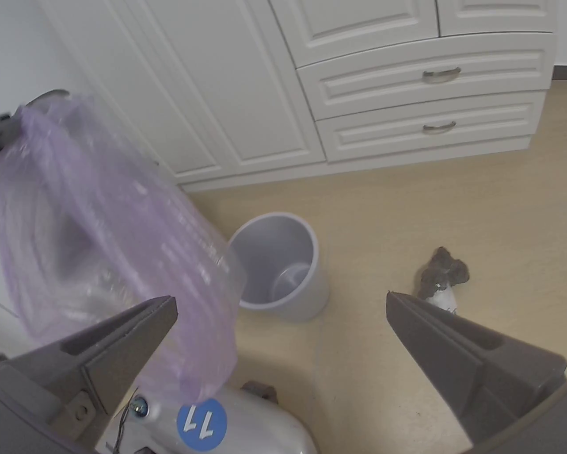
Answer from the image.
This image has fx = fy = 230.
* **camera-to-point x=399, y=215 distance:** 68.7 centimetres
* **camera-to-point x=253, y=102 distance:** 65.7 centimetres
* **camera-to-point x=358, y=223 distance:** 73.0 centimetres
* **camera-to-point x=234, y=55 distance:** 52.6 centimetres
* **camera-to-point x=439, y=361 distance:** 6.3 centimetres
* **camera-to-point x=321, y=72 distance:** 53.5 centimetres
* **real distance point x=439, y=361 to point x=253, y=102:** 75.3 centimetres
